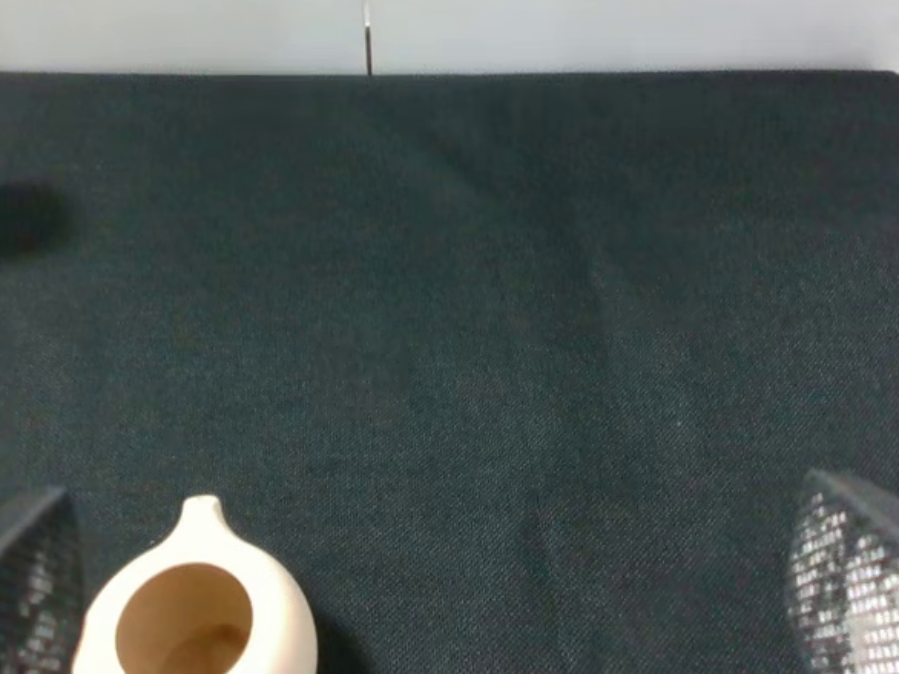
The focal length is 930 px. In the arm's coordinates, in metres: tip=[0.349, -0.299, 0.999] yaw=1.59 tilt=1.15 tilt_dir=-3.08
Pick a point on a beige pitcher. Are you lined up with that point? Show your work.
Beige pitcher: pixel (201, 631)
Going straight down, the gripper lands: below the picture
Gap right in the picture ≈ -0.095 m
Gap up in the picture ≈ 0.098 m
Picture right, in the arm's axes = (cos(yaw), sin(yaw)) = (cos(1.59), sin(1.59)) = (-0.019, 1.000)
Picture up, in the arm's axes = (-sin(yaw), cos(yaw)) = (-1.000, -0.019)
Move = gap right · picture right + gap up · picture up = -0.095 · (-0.019, 1.000) + 0.098 · (-1.000, -0.019) = (-0.096, -0.097) m
Goal = tip + move = (0.349, -0.299) + (-0.096, -0.097) = (0.253, -0.396) m
Length of the move = √((-0.096)² + (-0.097)²) = 0.136 m
Lined up (within 0.02 m)? 0.136 ≥ 0.02, so no
